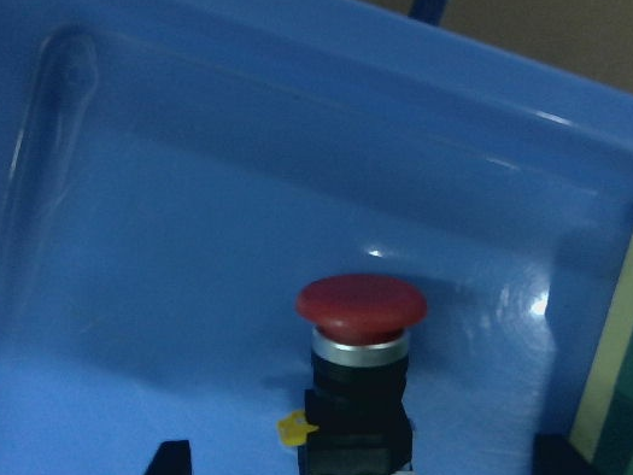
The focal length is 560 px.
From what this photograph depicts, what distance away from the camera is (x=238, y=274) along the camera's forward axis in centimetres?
18.9

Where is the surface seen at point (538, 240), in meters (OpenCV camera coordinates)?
(0.075, 0.001, 0.190)

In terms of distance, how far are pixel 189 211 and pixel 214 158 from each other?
0.02 meters

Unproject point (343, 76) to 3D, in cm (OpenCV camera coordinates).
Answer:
(0.8, -4.7, 16.5)

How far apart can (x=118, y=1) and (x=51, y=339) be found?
11.0 cm

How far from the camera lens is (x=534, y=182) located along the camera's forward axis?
18.5 centimetres

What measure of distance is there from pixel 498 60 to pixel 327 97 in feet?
0.17

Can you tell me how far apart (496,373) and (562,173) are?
7.3 cm

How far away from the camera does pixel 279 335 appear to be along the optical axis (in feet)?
0.63

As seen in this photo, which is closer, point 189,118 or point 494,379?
point 189,118

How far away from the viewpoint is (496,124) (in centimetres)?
17.0

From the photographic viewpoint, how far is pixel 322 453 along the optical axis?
0.17 metres

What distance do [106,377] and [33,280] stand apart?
0.134ft

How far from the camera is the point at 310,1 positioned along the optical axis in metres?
0.15

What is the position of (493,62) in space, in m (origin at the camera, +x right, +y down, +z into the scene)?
(0.049, -0.048, 0.155)

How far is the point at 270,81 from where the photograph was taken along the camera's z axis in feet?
0.58

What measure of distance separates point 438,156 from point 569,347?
0.273ft

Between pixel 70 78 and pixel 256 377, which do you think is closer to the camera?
pixel 70 78

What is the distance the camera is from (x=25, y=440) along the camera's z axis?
0.20 m

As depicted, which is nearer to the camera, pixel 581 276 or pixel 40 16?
pixel 40 16

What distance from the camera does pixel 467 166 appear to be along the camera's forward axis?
0.604 feet
